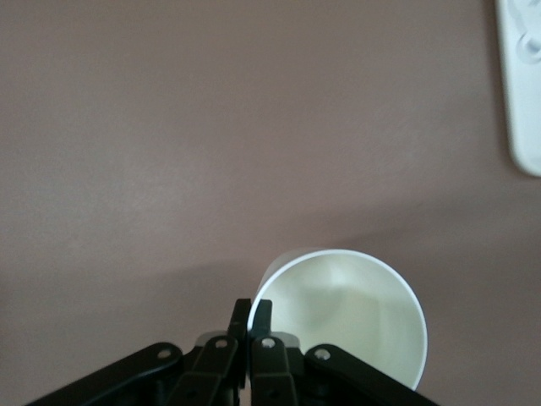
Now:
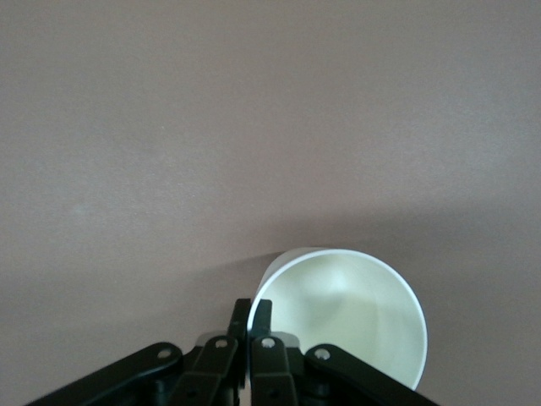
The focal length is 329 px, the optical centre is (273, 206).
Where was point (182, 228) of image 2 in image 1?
[146, 256]
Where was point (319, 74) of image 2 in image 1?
[242, 143]
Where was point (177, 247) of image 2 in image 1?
[143, 269]
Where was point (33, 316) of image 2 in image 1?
[42, 320]
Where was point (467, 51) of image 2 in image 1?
[350, 123]
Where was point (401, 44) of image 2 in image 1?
[302, 120]
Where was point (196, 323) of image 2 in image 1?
[158, 322]
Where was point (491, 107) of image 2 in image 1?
[368, 164]
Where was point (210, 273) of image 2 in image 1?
[167, 287]
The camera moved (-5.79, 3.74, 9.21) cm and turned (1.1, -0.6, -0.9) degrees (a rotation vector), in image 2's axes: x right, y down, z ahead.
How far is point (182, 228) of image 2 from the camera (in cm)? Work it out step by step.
In image 1: (146, 256)
Lens distortion: small
With the camera's turn undone = (146, 256) rotated by (-1.1, 0.6, 0.9) degrees = (149, 260)
Parallax in x = 149 - 182 = -33 px
Pixels from centre = 149 - 273 = -124 px
Depth = (focal length * move right - pixels from centre * move ahead) / parallax = (329 * (-5.79) - (-124) * 9.21) / (-33) = (-1904.91 - (-1142.04)) / (-33) = -762.87 / (-33) = 23.1 cm
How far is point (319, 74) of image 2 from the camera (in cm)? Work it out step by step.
In image 1: (242, 143)
Lens distortion: small
With the camera's turn undone = (242, 143) rotated by (-1.1, 0.6, 0.9) degrees = (247, 149)
Parallax in y = 149 - 74 = 75 px
Pixels from centre = 149 - 206 = -57 px
Depth = (focal length * move down - pixels from centre * move ahead) / parallax = (329 * 3.74 - (-57) * 9.21) / 75 = (1230.46 - (-524.97)) / 75 = 1755.43 / 75 = 23.4 cm
